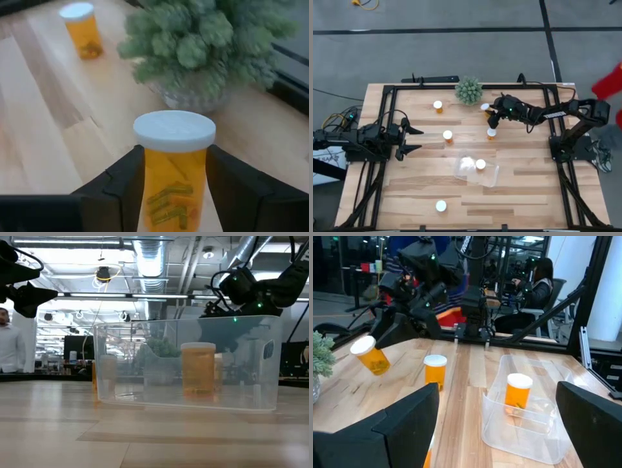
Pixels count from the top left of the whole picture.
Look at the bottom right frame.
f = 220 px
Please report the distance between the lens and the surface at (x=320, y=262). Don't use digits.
one hundred fifty-one inches
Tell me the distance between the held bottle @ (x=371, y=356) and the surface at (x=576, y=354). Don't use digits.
twenty-six inches
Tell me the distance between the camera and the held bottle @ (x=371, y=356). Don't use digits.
sixteen inches
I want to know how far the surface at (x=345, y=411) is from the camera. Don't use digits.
fifteen inches
